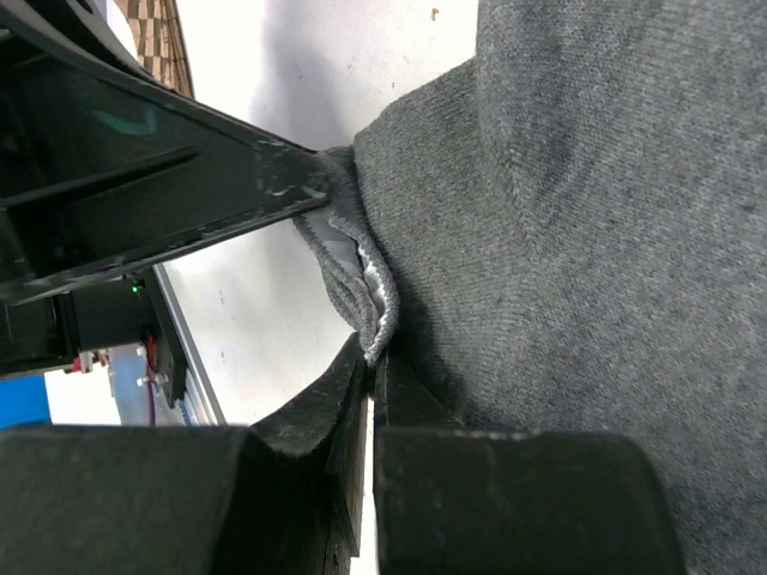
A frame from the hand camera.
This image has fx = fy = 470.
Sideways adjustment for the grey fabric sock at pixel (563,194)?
3.8 cm to the right
